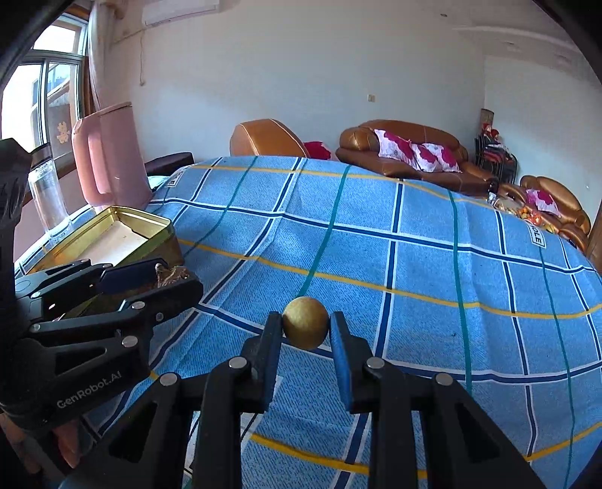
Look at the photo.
measured depth of point <354, 392>	2.6 inches.
measured depth of point <338, 345>	3.6 inches.
measured depth of point <440, 128>	100.2 inches.
measured depth of point <172, 403>	2.0 inches.
measured depth of point <447, 173>	80.8 inches.
measured depth of point <431, 195>	10.3 inches.
